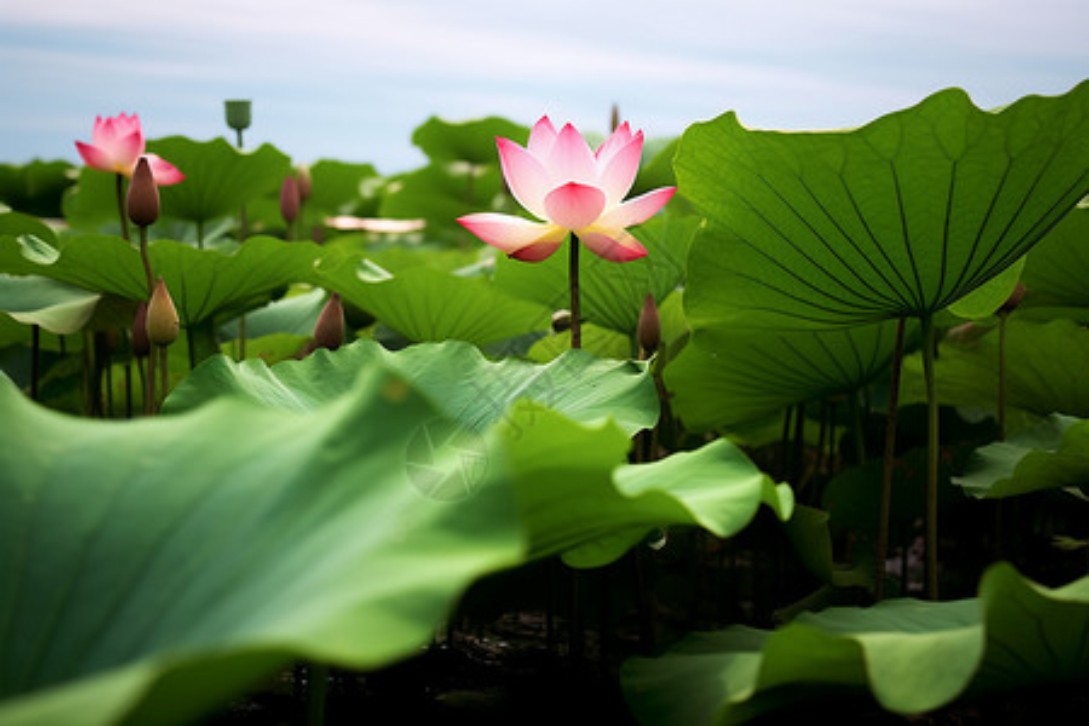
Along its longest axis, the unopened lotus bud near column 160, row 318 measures 0.07 meters.
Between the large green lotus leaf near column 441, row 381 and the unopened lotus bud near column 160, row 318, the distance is 0.30 meters.
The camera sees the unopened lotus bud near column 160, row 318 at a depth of 1.76 meters.
